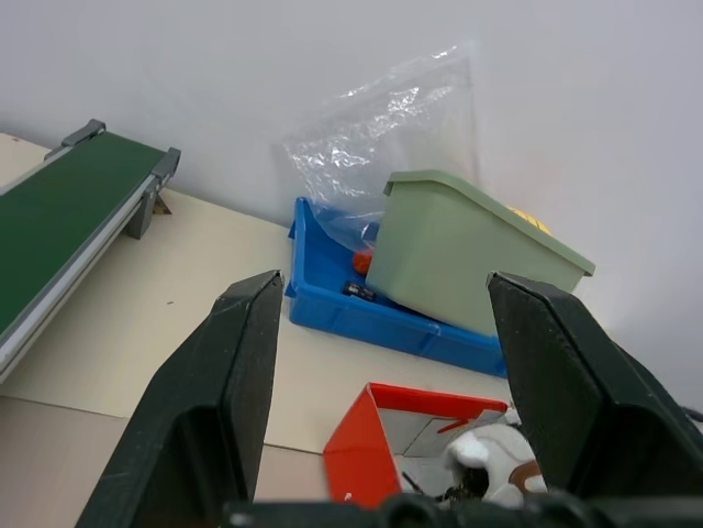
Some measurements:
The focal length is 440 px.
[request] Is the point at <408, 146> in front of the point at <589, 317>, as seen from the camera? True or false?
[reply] False
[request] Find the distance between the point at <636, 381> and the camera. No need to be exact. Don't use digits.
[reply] Six centimetres
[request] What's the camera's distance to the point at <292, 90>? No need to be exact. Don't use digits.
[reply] Fifty-nine centimetres
